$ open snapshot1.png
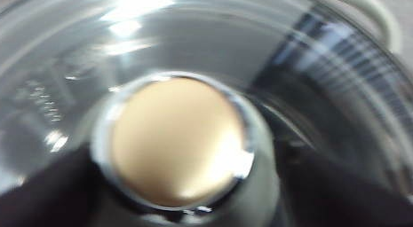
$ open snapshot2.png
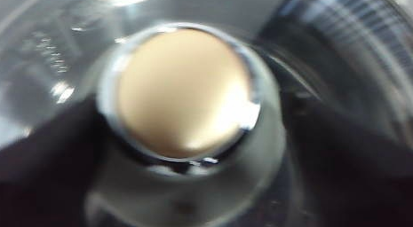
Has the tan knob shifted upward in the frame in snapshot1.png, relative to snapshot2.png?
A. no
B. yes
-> A
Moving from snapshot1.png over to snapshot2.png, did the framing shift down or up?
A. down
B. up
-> A
